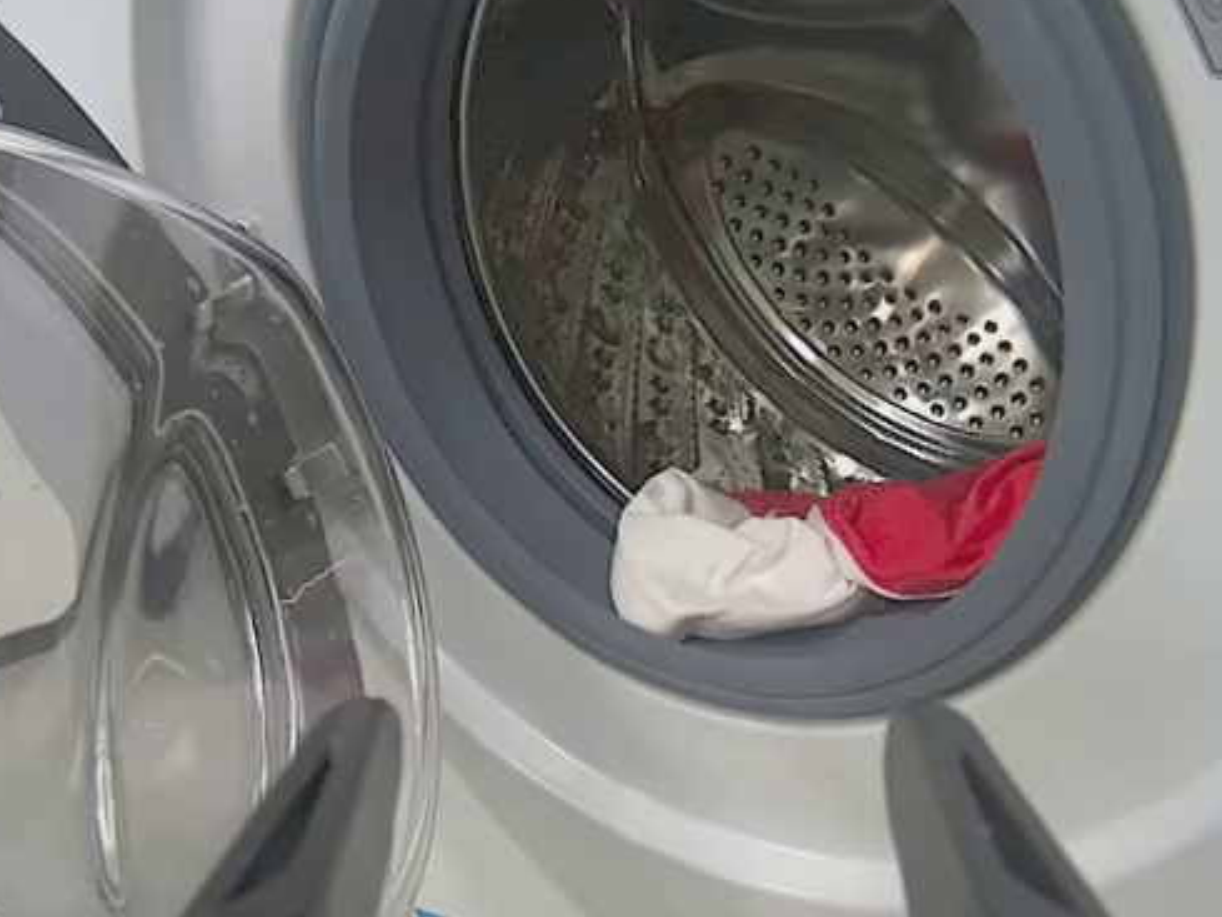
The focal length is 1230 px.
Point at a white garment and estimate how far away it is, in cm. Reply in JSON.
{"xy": [733, 573], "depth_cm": 47.8}
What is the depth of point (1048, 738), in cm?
39.7
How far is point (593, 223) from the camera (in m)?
0.704
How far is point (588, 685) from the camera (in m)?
0.523
